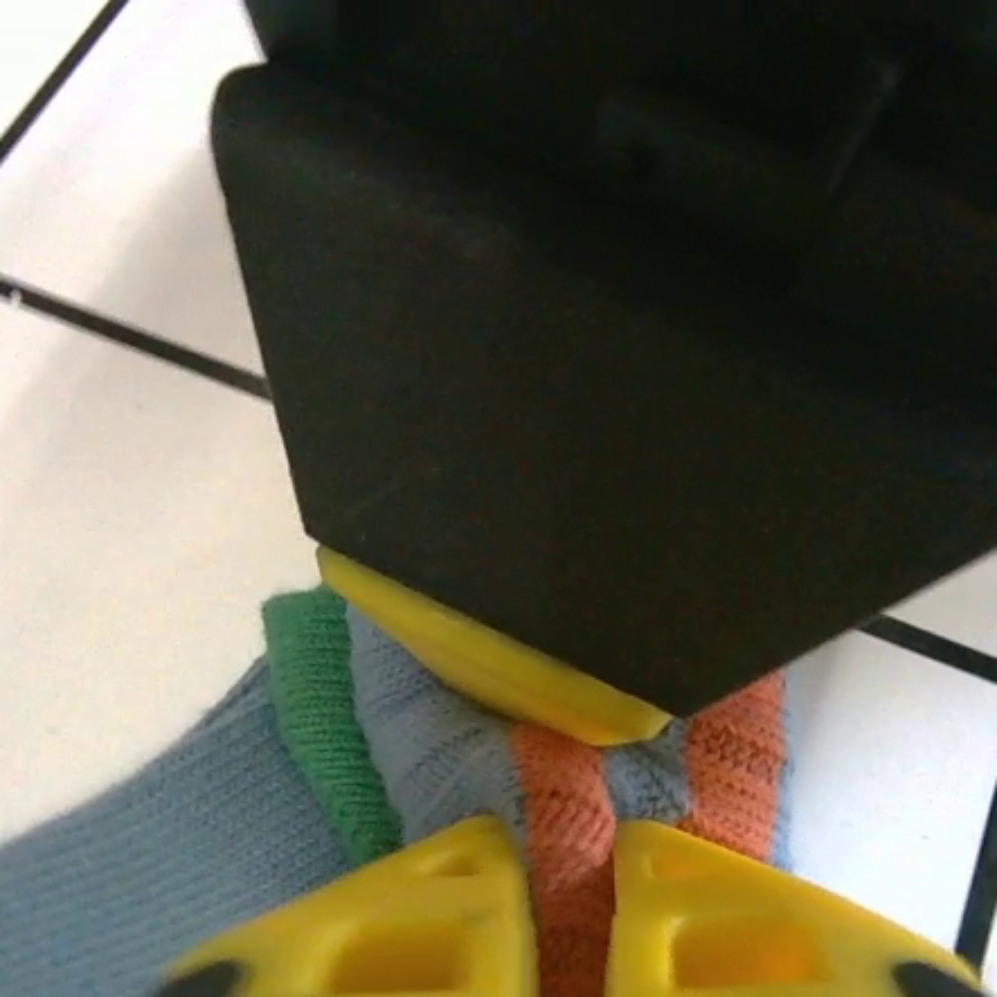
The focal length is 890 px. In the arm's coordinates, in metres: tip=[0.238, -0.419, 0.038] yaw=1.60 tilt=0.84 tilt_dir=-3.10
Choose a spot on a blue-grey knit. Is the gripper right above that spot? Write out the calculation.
Blue-grey knit: at (16, 962)
Going straight down, the gripper lands at: (550, 877)
Offset right in the picture ~ -0.069 m
Offset up in the picture ~ -0.012 m
Picture right, in the arm's axes = (cos(yaw), sin(yaw)) = (cos(1.60), sin(1.60)) = (-0.029, 1.000)
Picture up, in the arm's axes = (-sin(yaw), cos(yaw)) = (-1.000, -0.029)
Move = offset right * picture right + offset up * picture up = -0.069 * (-0.029, 1.000) + (-0.012) * (-1.000, -0.029) = (0.014, -0.069) m
Goal = tip + move = (0.238, -0.419) + (0.014, -0.069) = (0.252, -0.488) m
Distance to move = sqrt(0.014**2 + (-0.069)**2) = 0.070 m
Lined up (within 0.02 m)? 0.070 >= 0.02, so no
